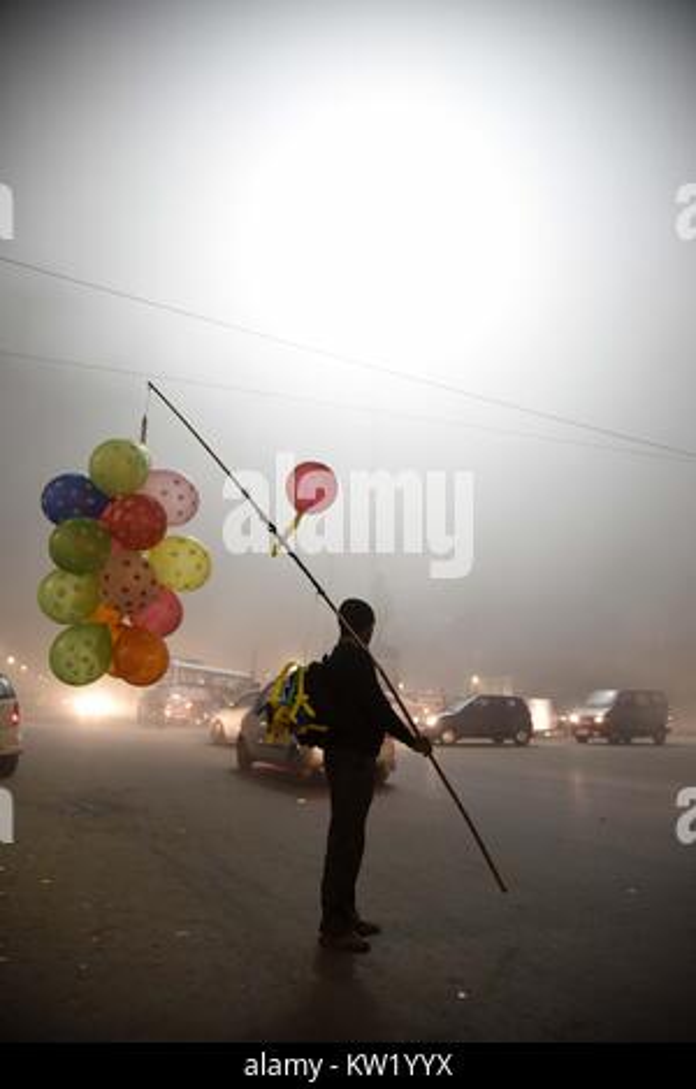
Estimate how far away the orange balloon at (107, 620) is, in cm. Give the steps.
Edges: (96, 608), (119, 626)
Real span ≈ 26.7 cm
Span in the image = √((119 - 96)² + (626 - 608)²) = 29 px
Focal length ≈ 790 px
Distance = focal length × real span / span in the image = 790 × 26.7 / 29 = 727.3 cm
